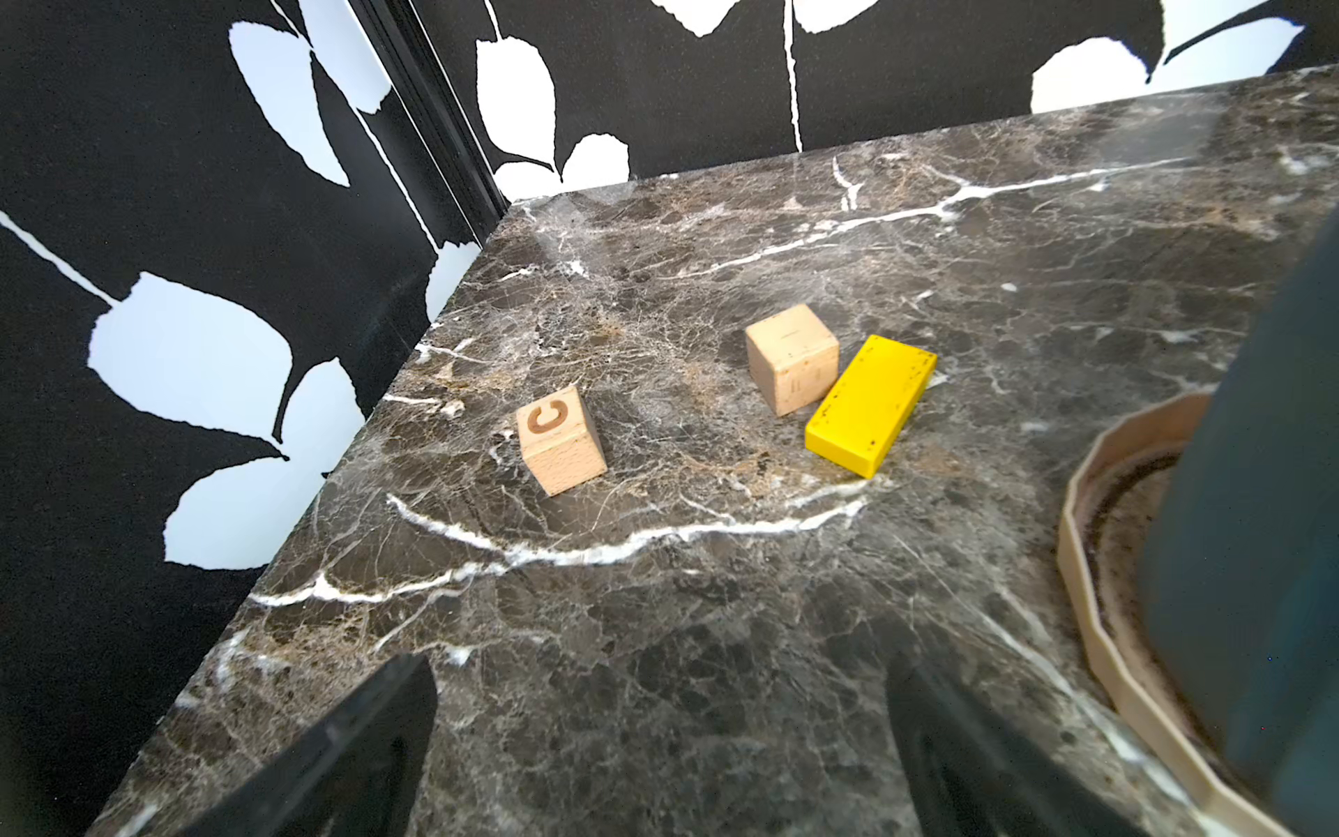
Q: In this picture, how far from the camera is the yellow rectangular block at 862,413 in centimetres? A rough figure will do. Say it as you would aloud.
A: Eighteen centimetres.
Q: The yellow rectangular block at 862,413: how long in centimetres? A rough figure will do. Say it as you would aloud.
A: Six centimetres.
